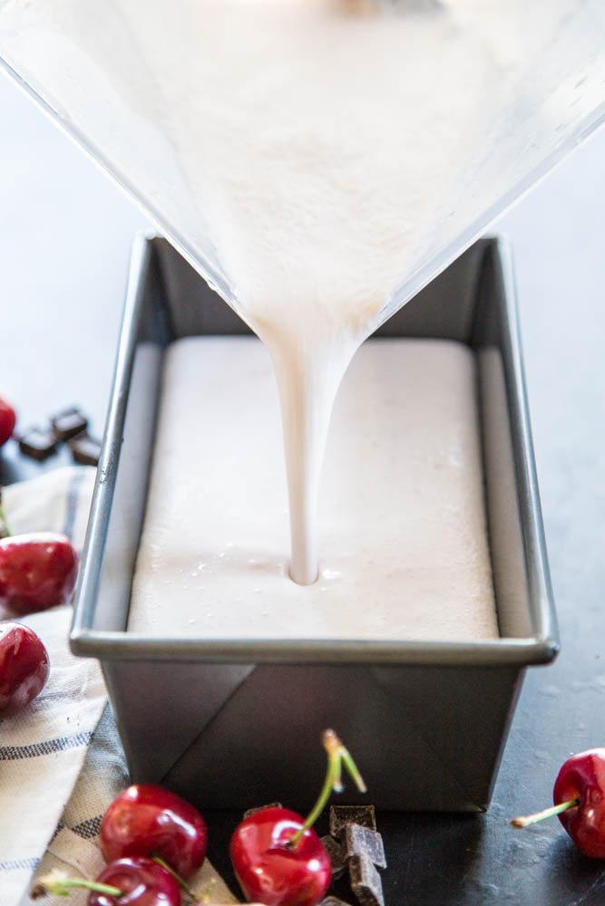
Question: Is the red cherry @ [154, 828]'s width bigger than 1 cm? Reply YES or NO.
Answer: YES

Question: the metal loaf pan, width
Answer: 12.4 cm

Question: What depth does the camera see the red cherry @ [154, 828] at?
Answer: 44.7 cm

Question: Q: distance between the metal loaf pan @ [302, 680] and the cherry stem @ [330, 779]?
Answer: 3.3 cm

